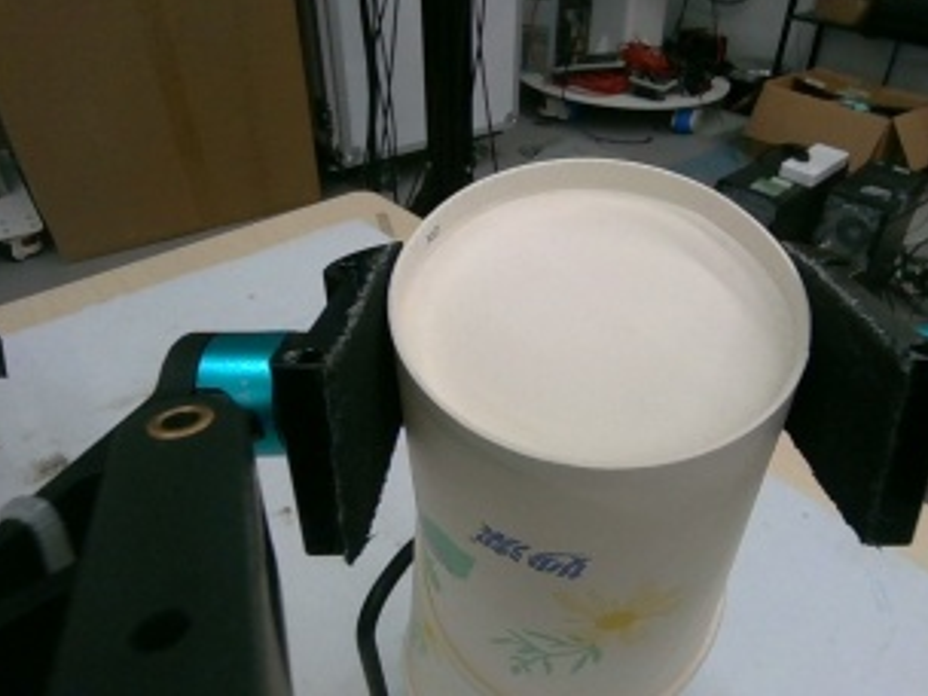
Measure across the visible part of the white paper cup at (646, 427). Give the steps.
Real size ≈ 4.7 cm
Edges: (407, 427), (779, 427)
Size in the image = 779 − 407 = 372 px
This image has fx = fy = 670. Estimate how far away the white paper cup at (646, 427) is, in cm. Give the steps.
Depth = focal length × real size / size in the image = 670 × 4.7 / 372 = 8.5 cm
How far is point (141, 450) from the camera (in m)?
0.065
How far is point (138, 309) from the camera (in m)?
0.560
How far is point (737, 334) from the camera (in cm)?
8.9
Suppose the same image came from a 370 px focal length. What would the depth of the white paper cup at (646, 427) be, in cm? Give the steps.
Depth = focal length × real size / size in the image = 370 × 4.7 / 372 = 4.7 cm
